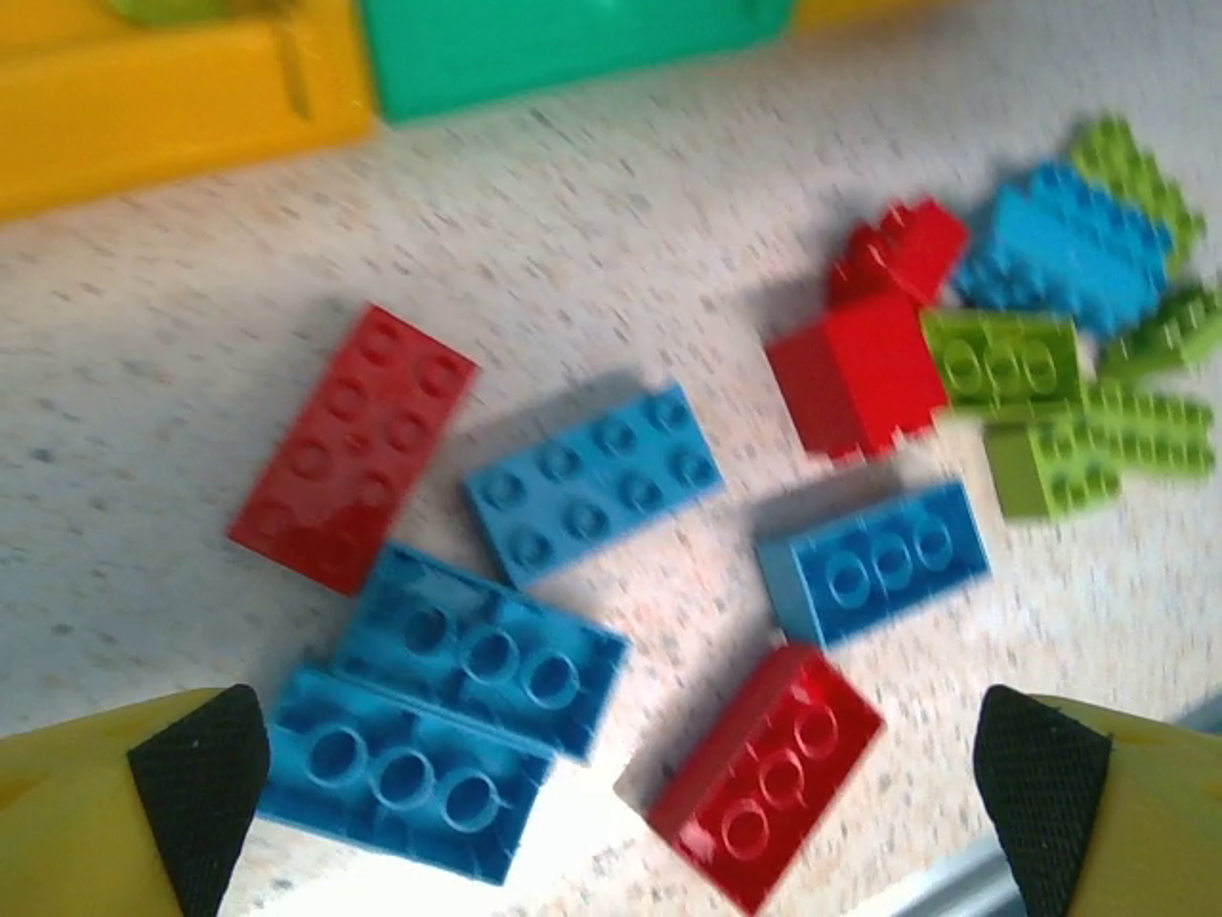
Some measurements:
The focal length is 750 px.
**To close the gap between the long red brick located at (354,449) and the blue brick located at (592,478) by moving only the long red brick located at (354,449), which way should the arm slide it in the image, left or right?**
right

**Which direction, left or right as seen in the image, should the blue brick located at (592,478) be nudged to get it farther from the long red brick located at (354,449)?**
right

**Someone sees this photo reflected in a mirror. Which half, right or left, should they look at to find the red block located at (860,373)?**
left

